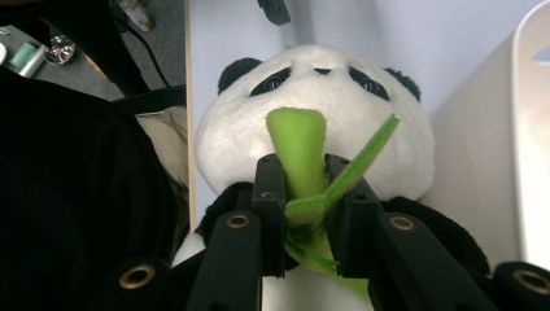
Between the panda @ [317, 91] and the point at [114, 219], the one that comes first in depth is the panda @ [317, 91].
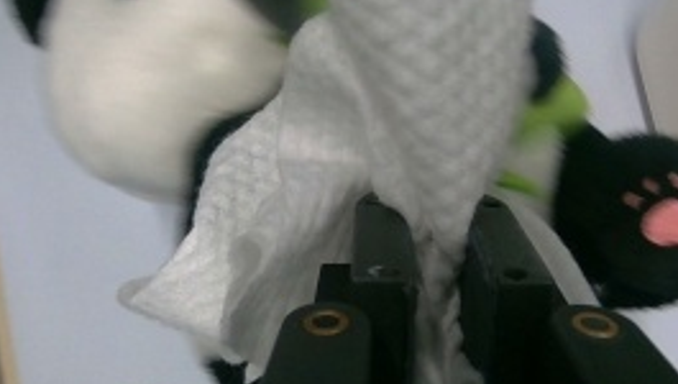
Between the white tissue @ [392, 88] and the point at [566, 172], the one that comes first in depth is the white tissue @ [392, 88].
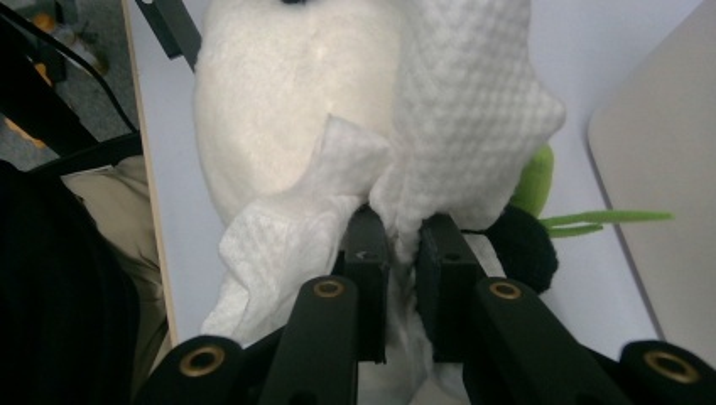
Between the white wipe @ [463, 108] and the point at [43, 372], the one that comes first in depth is the white wipe @ [463, 108].
